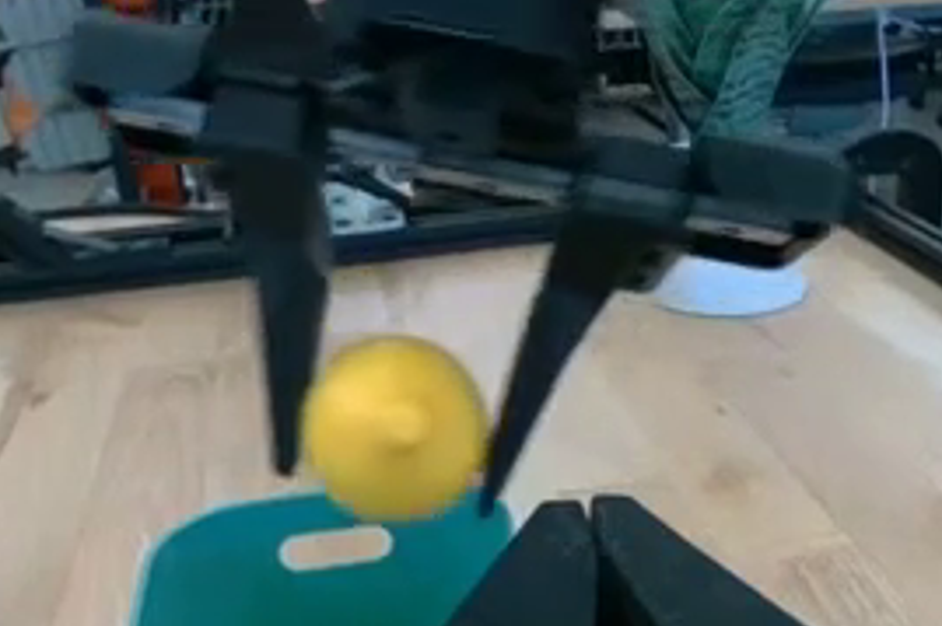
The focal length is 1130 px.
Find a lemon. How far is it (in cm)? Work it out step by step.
Position in the image: (393, 428)
Endpoints: (302, 423), (487, 434)
Span in pixels = √((487 − 302)² + (434 − 423)²) = 185 px
Real span ≈ 4.2 cm
Depth = focal length × real span ÷ span in pixels = 1130 × 4.2 ÷ 185 = 25.7 cm
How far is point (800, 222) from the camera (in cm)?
25.4
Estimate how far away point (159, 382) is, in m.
0.532
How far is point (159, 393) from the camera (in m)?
0.524
